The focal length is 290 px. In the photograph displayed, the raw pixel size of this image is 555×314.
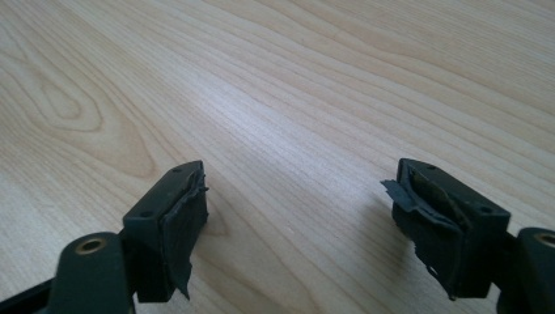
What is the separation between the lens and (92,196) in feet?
0.356

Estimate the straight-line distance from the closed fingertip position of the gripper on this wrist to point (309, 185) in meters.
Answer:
0.006

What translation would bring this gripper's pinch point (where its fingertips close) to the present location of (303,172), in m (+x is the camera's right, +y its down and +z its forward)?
(0.002, 0.000, 0.003)

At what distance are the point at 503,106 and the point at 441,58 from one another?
0.124ft

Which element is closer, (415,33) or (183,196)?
(183,196)

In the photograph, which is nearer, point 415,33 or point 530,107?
point 530,107

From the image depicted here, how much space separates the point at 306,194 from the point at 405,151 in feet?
0.153

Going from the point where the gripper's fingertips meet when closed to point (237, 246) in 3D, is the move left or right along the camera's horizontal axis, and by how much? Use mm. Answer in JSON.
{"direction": "left", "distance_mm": 23}

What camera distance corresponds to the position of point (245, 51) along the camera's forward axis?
0.494 ft

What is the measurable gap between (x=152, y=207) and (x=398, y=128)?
0.345 ft

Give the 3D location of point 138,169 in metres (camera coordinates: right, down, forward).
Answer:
(-0.057, 0.005, 0.115)

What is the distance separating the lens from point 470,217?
62mm

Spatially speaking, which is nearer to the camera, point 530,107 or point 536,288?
point 536,288

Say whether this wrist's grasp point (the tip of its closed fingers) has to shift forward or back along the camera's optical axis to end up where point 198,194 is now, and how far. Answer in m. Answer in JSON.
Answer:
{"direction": "back", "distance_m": 0.030}

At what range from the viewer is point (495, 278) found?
2.48 inches

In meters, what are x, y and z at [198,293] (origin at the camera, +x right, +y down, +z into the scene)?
(-0.026, 0.045, 0.093)

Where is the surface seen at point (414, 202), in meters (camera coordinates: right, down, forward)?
(0.037, 0.012, 0.077)

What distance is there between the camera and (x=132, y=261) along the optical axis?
0.061m

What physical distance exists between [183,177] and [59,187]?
2.63 inches

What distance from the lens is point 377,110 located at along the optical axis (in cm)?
13.1

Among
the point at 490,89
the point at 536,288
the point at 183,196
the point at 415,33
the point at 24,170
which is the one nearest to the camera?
the point at 536,288

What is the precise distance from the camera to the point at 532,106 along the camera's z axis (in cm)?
13.2

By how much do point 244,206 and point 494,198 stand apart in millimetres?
97

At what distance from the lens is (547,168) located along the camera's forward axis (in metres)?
0.116

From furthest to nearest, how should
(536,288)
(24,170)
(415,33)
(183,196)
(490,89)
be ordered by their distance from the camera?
1. (415,33)
2. (490,89)
3. (24,170)
4. (183,196)
5. (536,288)

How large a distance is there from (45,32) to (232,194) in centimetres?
14.9

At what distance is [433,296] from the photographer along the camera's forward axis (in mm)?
93
